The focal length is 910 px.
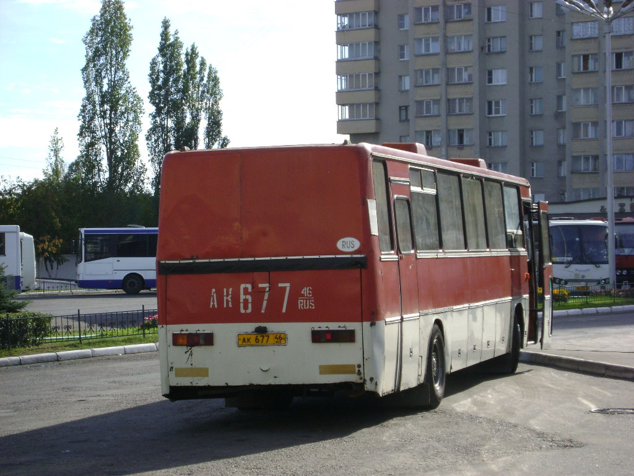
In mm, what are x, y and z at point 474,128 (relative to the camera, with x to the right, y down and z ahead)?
(12804, -8880, 73562)

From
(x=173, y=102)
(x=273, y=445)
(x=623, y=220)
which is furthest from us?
(x=173, y=102)

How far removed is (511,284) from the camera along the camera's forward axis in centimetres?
1461

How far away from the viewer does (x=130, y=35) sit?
63.2 meters

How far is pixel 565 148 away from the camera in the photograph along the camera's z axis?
72.9 metres

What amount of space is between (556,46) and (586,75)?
146 inches

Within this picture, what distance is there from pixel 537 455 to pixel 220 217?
4.01 m

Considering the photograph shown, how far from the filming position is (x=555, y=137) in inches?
2874

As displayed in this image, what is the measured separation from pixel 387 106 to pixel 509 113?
34.2ft

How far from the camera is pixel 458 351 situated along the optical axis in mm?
12008

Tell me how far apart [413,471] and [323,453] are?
1.10m

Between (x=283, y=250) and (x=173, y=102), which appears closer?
(x=283, y=250)

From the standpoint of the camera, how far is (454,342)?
11828mm

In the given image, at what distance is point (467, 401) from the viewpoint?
1130 cm

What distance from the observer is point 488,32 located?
73688mm

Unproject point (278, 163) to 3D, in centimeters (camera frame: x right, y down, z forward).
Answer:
(-40, -78, 955)

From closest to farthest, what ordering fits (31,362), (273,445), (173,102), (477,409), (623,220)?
(273,445), (477,409), (31,362), (623,220), (173,102)

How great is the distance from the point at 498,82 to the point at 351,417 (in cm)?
6661

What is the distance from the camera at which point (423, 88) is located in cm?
7500

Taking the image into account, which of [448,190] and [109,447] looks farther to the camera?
[448,190]

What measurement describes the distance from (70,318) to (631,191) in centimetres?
5599

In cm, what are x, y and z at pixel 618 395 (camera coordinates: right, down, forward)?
(392, 205, 1179)

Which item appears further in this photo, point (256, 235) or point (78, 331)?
point (78, 331)
